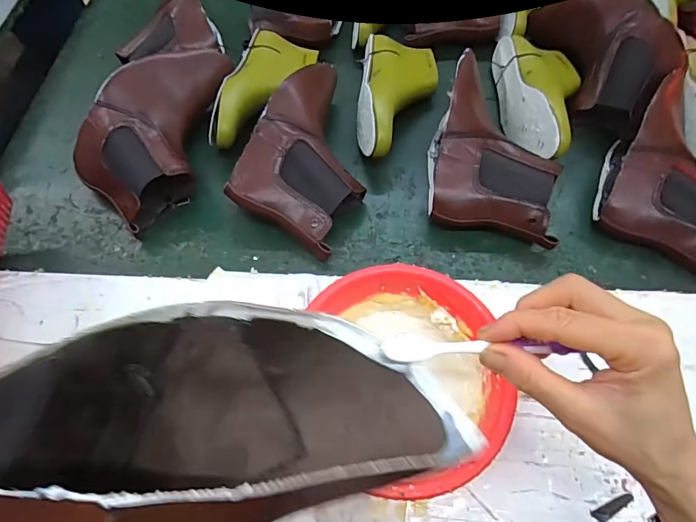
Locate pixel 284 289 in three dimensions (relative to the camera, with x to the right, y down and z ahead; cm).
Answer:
(-6.8, 3.0, 46.7)

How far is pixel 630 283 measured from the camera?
20.58 inches

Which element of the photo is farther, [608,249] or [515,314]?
[608,249]

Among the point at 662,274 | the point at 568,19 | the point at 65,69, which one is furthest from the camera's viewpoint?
the point at 65,69

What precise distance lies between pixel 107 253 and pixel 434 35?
580mm

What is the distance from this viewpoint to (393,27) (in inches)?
28.98

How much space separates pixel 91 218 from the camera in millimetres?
584

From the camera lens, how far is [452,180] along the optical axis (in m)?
0.52

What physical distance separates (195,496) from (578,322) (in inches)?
8.35

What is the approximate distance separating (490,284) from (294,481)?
39.2 cm

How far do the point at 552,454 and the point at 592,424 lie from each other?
0.20 meters

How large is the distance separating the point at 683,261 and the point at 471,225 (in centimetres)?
25.2

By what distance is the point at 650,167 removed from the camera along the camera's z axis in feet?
1.72

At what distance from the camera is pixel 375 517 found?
384 mm

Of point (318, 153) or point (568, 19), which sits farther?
point (568, 19)

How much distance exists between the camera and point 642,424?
0.23 m

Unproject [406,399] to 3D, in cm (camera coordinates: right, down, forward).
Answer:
(3.4, 8.1, 25.4)

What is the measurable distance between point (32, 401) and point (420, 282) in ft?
1.00

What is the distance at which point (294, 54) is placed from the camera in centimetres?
67.7

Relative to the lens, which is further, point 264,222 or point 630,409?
point 264,222

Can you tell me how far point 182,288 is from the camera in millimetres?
476

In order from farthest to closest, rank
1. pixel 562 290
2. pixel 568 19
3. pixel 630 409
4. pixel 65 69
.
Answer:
pixel 65 69 → pixel 568 19 → pixel 562 290 → pixel 630 409

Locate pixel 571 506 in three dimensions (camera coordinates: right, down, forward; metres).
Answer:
(0.200, 0.220, 0.391)
